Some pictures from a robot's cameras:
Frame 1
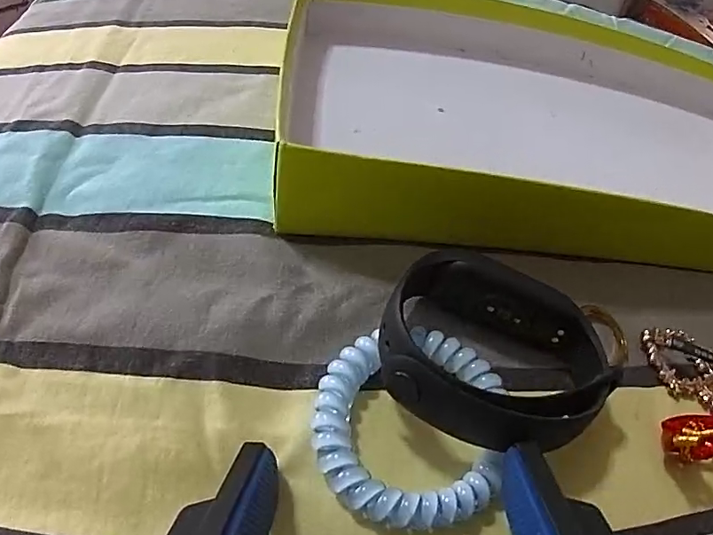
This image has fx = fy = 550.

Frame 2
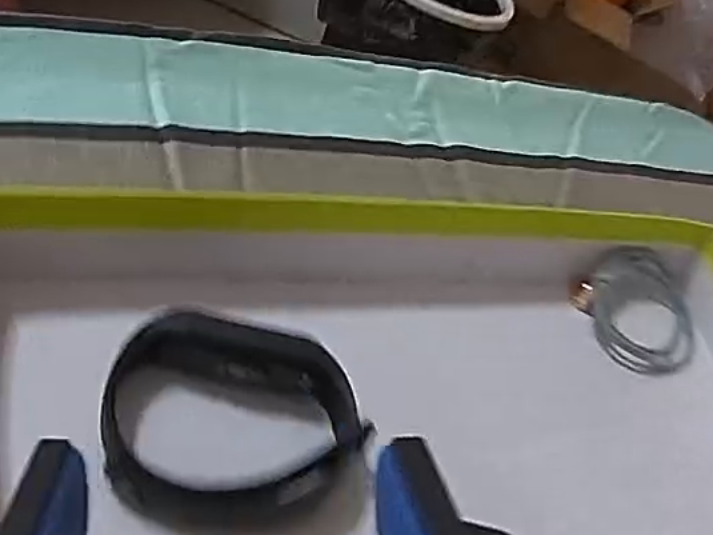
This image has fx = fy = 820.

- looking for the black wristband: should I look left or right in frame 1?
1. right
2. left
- 1.
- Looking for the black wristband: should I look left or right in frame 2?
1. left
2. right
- 1.
